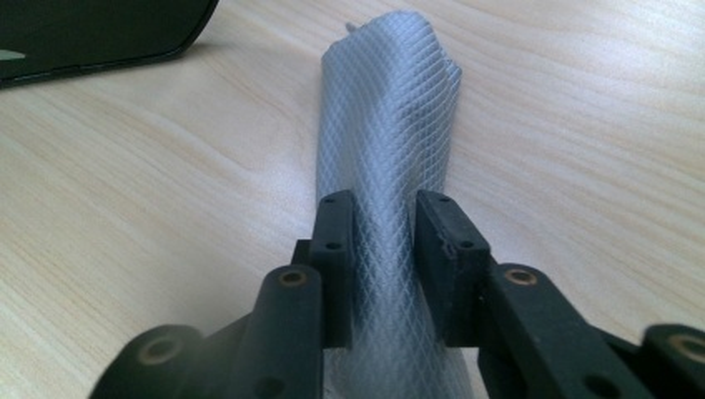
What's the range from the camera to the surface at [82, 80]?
15.9 cm.

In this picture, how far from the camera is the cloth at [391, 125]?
9.7 cm.

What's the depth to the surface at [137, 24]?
14.4 cm.

